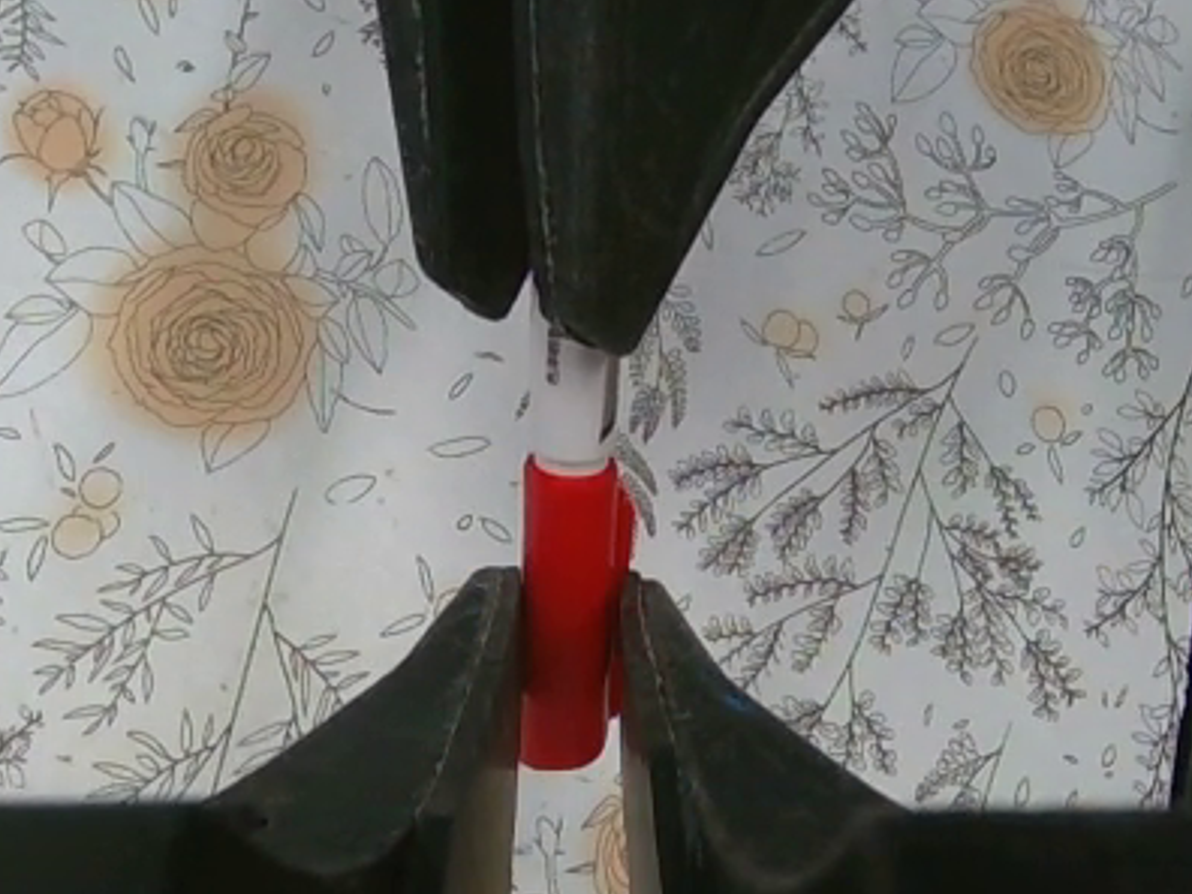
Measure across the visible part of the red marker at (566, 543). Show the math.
Real size ≈ 1.3 cm
Edges: (526, 543), (631, 545)
Size in the image = √((631 − 526)² + (545 − 543)²) = 105 px
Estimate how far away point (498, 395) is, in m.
0.26
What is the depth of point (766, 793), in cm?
8.1
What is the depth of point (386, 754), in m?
0.09
